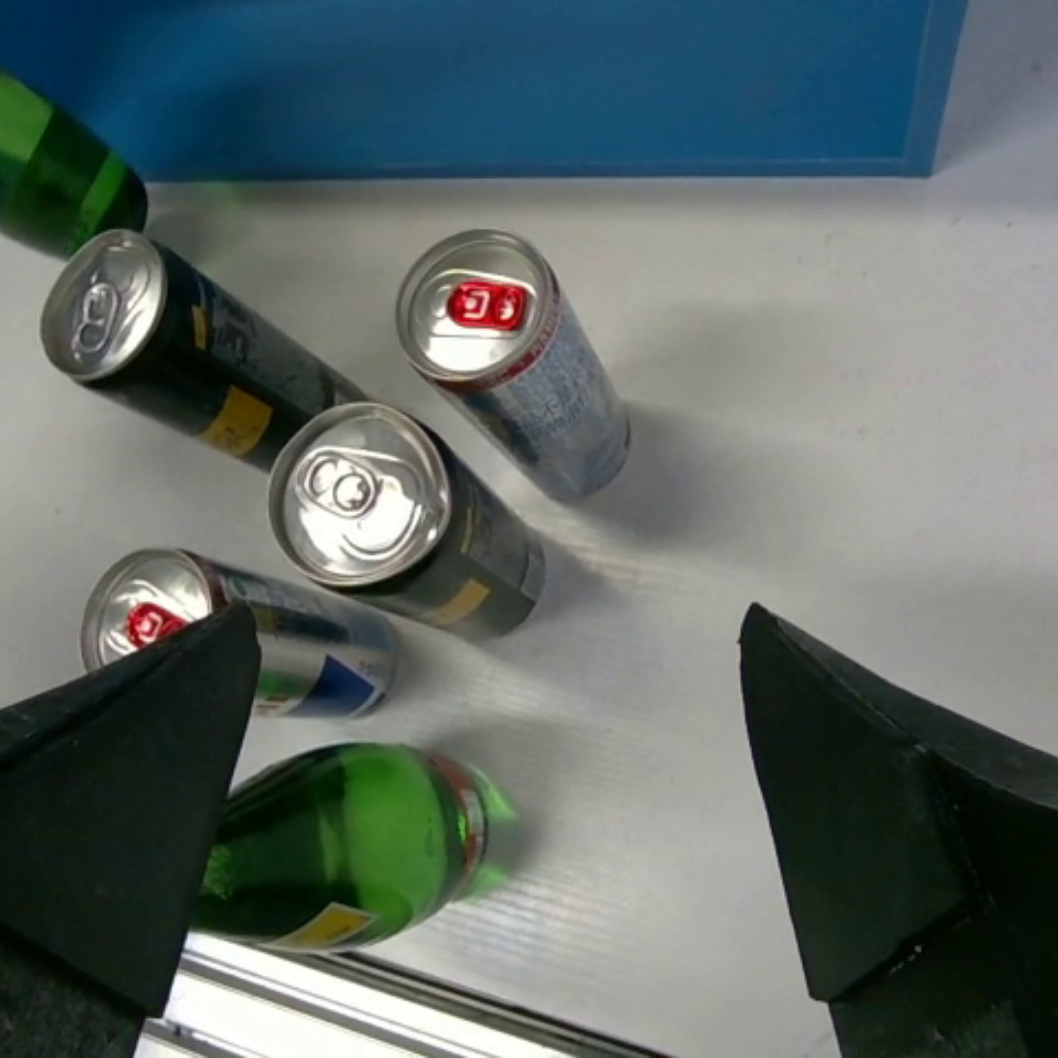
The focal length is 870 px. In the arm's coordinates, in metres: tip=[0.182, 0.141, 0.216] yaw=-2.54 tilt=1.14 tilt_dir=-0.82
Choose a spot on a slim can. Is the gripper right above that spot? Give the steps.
Slim can: at (490, 329)
Spot straight below the gripper: (682, 693)
Error right in the picture: about -0.034 m
Error up in the picture: about 0.102 m
Picture right, in the arm's axes = (cos(yaw), sin(yaw)) = (cos(-2.54), sin(-2.54)) = (-0.824, -0.566)
Picture up, in the arm's axes = (-sin(yaw), cos(yaw)) = (0.566, -0.824)
Move = error right * picture right + error up * picture up = -0.034 * (-0.824, -0.566) + 0.102 * (0.566, -0.824) = (0.086, -0.065) m
Goal = tip + move = (0.182, 0.141) + (0.086, -0.065) = (0.268, 0.076) m
Distance to move = sqrt(0.086^2 + (-0.065)^2) = 0.108 m
Lined up (within 0.02 m)? 0.108 >= 0.02, so no
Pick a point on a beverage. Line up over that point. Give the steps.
Beverage: at (382, 516)
Spot straight below the gripper: (682, 693)
Error right in the picture: about -0.058 m
Error up in the picture: about 0.042 m
Picture right, in the arm's axes = (cos(yaw), sin(yaw)) = (cos(-2.54), sin(-2.54)) = (-0.824, -0.566)
Picture up, in the arm's axes = (-sin(yaw), cos(yaw)) = (0.566, -0.824)
Move = error right * picture right + error up * picture up = -0.058 * (-0.824, -0.566) + 0.042 * (0.566, -0.824) = (0.072, -0.002) m
Goal = tip + move = (0.182, 0.141) + (0.072, -0.002) = (0.254, 0.139) m
Distance to move = sqrt(0.072^2 + (-0.002)^2) = 0.072 m
Already lined up (within 0.02 m)? 0.072 >= 0.02, so no
